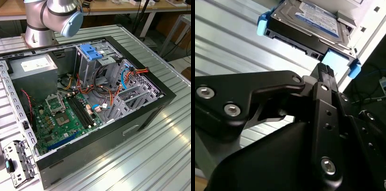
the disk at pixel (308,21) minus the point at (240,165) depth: 15.3 cm
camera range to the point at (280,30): 19.0 cm
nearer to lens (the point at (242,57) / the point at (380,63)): the point at (242,57)
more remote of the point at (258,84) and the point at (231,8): the point at (231,8)
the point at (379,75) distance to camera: 123.4 cm
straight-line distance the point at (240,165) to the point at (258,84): 4.4 cm
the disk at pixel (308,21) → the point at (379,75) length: 118.6 cm
